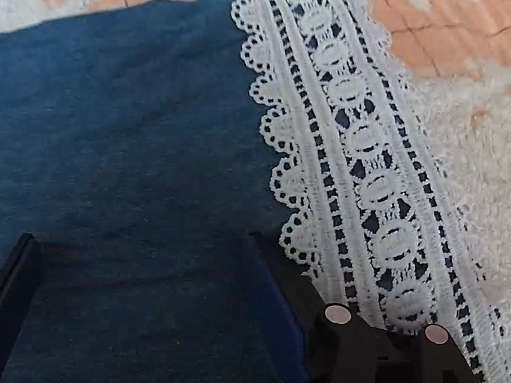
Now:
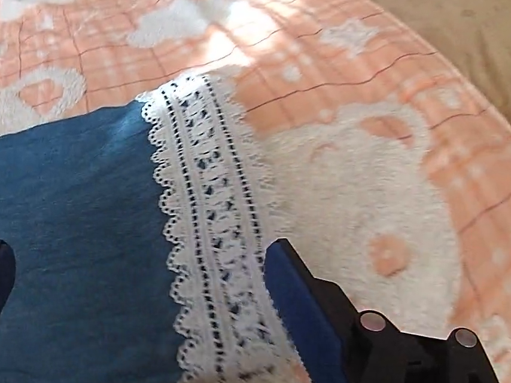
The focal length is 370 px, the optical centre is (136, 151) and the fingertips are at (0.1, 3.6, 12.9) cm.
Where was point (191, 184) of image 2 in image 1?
[323, 135]
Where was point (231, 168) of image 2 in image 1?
[385, 110]
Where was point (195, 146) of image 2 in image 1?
[325, 85]
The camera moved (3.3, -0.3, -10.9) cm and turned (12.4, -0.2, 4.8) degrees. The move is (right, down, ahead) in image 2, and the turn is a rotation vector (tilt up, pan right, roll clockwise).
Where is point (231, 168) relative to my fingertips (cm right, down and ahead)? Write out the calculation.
In image 1: (385, 110)
Lens distortion: too large to triangulate
Depth by eye: about 21.2 cm
Right of the camera: about 5.6 cm
Down from the camera: about 1.0 cm
From the fingertips = (right, down, depth) - fingertips = (5.6, 1.0, 21.2) - (0.1, 3.6, 12.9) = (5.5, -2.6, 8.3) cm
Between the fingers? no
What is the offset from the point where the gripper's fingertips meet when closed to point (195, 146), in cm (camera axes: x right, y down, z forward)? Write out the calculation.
In image 1: (325, 85)
Lens distortion: too large to triangulate
Depth by eye: about 23.2 cm
Right of the camera = (x - centre x) * depth / focal length = (195 - 136) * 23.2 / 370 = 3.7 cm
Down from the camera = (y - centre y) * depth / focal length = (146 - 151) * 23.2 / 370 = -0.3 cm
From the fingertips = (right, down, depth) - fingertips = (3.7, -0.3, 23.2) - (0.1, 3.6, 12.9) = (3.6, -3.9, 10.3) cm
Between the fingers? no
